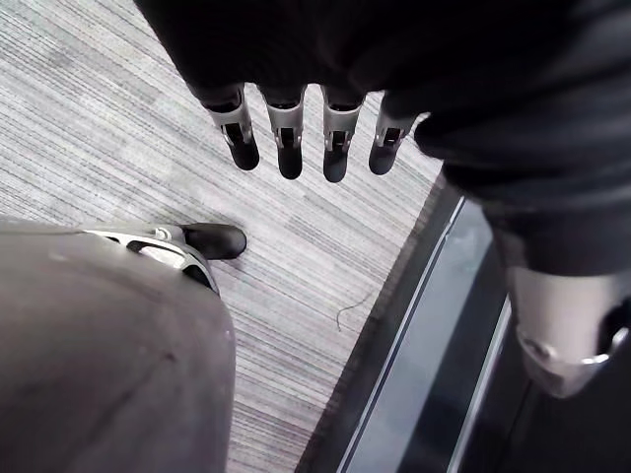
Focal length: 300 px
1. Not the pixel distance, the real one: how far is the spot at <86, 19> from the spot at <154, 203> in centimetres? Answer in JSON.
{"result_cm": 31.9}
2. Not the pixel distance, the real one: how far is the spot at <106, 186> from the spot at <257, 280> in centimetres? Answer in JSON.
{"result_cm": 29.3}
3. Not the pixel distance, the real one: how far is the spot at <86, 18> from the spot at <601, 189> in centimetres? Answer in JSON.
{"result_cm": 72.1}
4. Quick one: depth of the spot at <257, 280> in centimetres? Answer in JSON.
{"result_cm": 56.8}
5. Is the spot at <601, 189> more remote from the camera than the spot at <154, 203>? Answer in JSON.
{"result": false}
